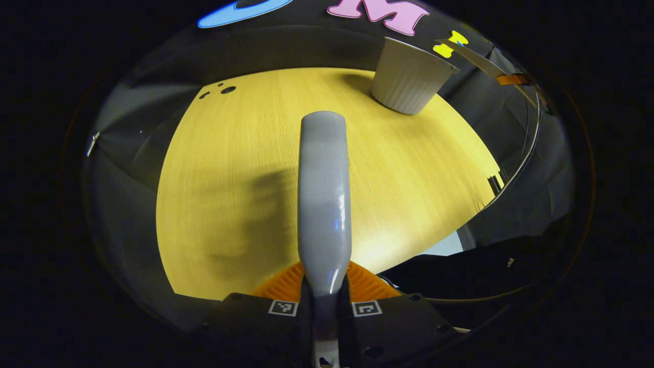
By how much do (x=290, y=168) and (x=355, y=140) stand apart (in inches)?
5.86

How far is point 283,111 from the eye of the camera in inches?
13.31

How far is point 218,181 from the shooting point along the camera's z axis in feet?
0.80

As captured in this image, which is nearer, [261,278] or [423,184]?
[261,278]

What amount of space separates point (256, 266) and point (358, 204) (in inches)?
7.68

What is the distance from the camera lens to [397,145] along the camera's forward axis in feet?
1.11

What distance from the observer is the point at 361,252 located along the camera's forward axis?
22.8 cm

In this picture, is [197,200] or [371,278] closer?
[371,278]

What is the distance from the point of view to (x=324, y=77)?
17.41 inches

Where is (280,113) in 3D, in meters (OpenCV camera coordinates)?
(-0.107, -0.196, 0.335)

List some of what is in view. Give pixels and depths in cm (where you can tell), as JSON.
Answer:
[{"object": "ribbed white bin", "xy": [409, 79], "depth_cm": 28.8}, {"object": "yellow table", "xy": [230, 179], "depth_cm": 25.1}, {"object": "dustpan", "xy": [472, 57]}, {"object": "grey broom handle", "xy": [324, 194], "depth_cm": 11.0}, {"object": "cable", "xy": [535, 138]}]

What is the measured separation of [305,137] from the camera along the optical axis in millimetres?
123

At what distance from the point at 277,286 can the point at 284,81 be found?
0.57m

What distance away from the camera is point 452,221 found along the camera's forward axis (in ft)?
0.90

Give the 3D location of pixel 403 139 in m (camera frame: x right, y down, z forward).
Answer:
(0.188, -0.132, 0.352)

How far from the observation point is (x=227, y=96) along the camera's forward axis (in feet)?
1.14

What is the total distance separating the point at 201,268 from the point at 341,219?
0.26 metres

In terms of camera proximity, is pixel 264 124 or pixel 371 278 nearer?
pixel 371 278
